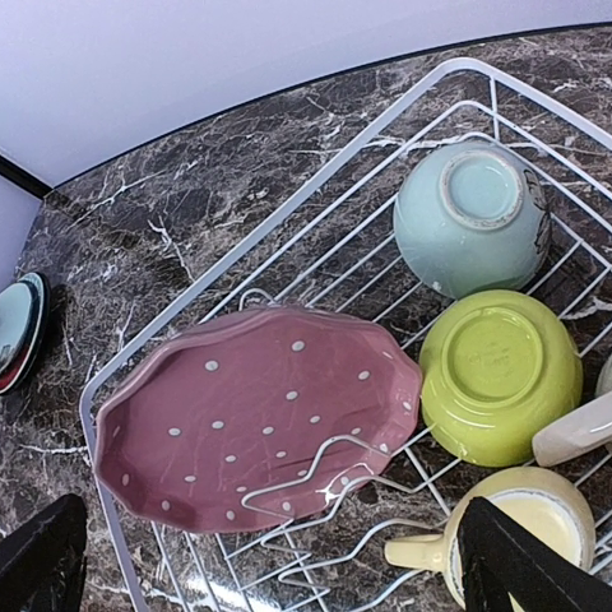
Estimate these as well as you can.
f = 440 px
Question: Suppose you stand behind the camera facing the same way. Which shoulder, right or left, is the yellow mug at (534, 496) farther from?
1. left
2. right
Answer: 1. left

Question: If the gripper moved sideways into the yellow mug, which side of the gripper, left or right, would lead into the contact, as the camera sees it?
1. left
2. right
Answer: 2. right

